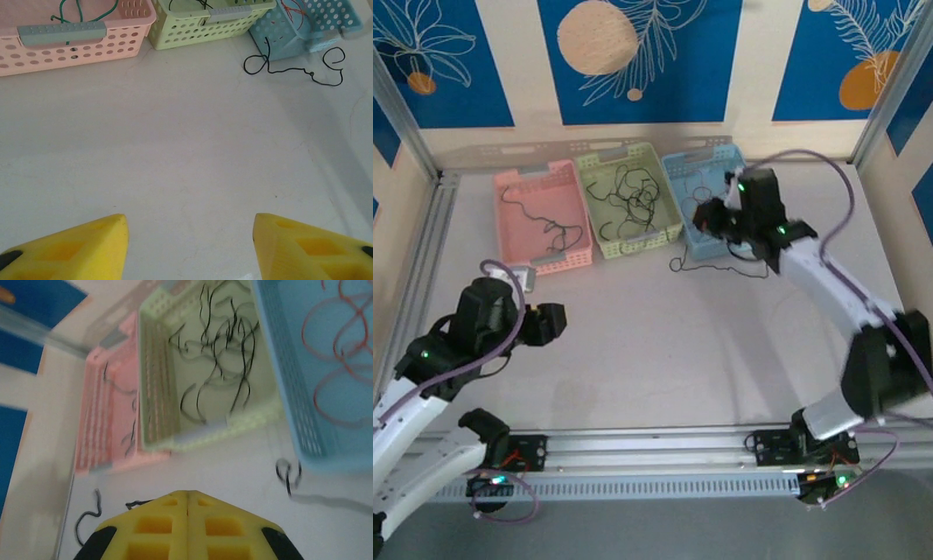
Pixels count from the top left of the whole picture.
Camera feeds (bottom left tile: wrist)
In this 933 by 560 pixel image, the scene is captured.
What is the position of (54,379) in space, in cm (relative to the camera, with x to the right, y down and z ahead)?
(-41.4, -13.0, 72.0)

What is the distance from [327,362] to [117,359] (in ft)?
1.493

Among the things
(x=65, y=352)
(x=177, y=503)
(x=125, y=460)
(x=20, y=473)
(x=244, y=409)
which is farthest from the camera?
(x=65, y=352)

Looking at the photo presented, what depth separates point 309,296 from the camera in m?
0.295

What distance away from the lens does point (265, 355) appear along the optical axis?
31.9 cm

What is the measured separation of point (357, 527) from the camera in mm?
217

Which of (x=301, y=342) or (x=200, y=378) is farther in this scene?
(x=200, y=378)

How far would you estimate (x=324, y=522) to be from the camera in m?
0.236

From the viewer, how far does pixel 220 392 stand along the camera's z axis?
359 millimetres

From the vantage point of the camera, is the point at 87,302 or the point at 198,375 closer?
the point at 198,375

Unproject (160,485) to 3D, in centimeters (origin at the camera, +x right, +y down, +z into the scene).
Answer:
(-4.4, 11.7, 40.8)

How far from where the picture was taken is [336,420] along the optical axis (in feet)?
0.803

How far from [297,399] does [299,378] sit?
0.147 ft

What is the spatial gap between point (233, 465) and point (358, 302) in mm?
242

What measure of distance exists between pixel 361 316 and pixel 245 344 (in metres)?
0.140

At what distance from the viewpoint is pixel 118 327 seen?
0.475 meters

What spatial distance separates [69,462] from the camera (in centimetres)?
73.7
